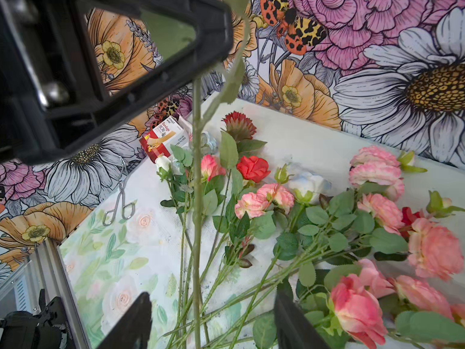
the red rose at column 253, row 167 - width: 66 millimeters
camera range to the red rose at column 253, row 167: 457 millimeters
